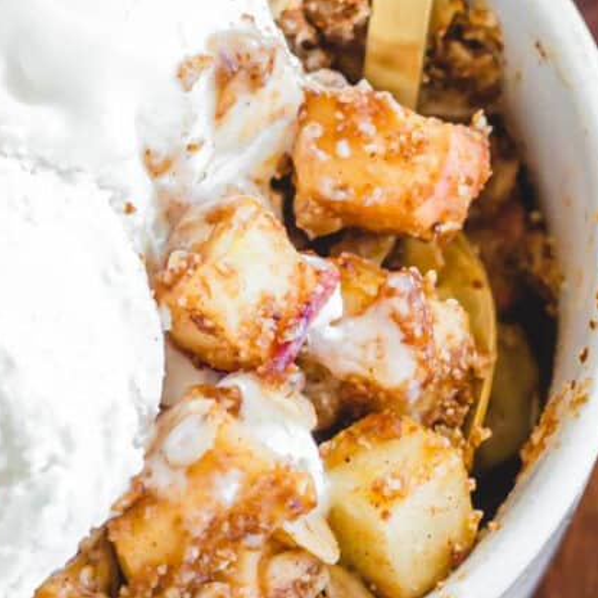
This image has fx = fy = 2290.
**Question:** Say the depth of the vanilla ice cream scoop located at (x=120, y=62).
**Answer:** 0.285 metres

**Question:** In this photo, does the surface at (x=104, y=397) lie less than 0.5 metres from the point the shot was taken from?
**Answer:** yep

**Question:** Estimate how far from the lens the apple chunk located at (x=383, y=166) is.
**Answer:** 0.287 metres

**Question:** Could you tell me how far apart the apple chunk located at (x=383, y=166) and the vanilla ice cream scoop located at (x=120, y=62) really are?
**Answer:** 0.035 metres

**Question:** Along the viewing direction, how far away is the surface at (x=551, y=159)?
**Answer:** 0.307 metres

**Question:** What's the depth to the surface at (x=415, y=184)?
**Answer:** 0.288 metres

